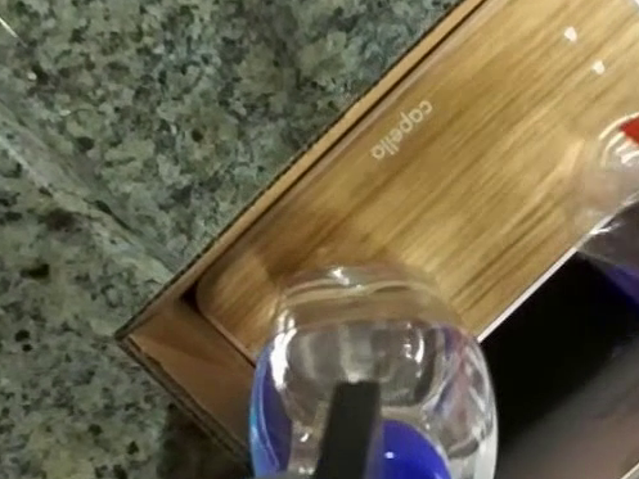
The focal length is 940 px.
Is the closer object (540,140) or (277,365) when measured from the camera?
(277,365)

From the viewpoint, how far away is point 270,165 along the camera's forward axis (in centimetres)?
53.2

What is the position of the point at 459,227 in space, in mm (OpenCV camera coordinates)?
(55, -5, 366)

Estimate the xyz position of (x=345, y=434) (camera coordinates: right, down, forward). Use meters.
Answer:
(0.004, 0.029, 0.137)

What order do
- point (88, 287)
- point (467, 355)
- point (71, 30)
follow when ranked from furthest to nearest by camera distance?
point (71, 30) → point (88, 287) → point (467, 355)

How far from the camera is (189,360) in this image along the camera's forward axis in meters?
0.293

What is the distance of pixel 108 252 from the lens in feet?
1.377

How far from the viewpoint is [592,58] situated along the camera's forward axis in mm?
361

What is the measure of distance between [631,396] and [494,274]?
82mm

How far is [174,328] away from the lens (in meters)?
0.298

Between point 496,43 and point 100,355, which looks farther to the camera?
point 100,355

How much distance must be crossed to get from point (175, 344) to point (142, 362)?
15 millimetres

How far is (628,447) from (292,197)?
0.526ft

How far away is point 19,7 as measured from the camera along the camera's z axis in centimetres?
52.8

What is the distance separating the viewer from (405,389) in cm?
22.1

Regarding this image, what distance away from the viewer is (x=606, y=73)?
1.185 feet

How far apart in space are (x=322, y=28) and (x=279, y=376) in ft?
1.085
